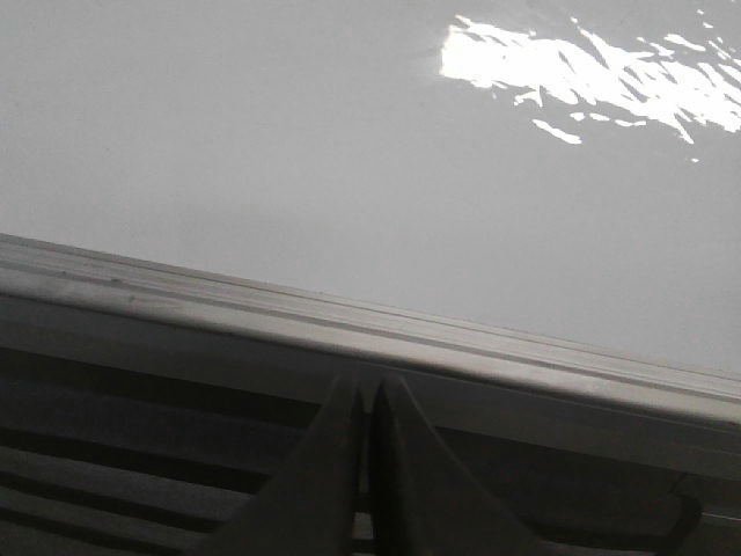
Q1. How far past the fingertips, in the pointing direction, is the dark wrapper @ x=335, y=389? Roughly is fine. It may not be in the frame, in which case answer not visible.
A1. not visible

